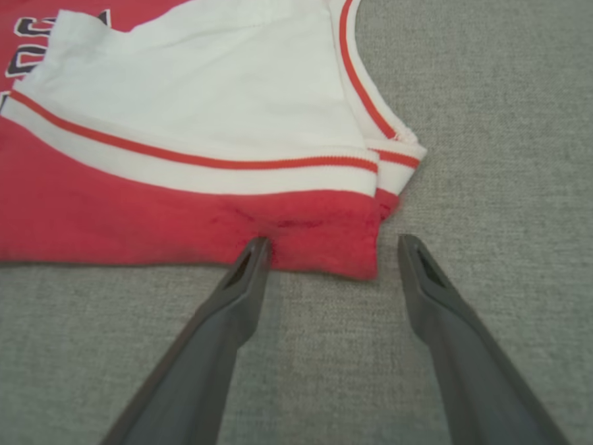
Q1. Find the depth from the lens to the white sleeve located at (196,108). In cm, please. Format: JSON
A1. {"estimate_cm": 13.4}

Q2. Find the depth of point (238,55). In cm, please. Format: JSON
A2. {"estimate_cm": 14.9}

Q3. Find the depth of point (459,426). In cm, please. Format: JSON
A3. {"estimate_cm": 6.2}

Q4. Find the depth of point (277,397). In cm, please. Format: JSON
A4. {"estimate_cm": 9.5}

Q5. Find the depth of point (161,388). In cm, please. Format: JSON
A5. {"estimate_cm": 6.3}

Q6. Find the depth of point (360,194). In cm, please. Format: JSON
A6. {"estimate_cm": 10.0}

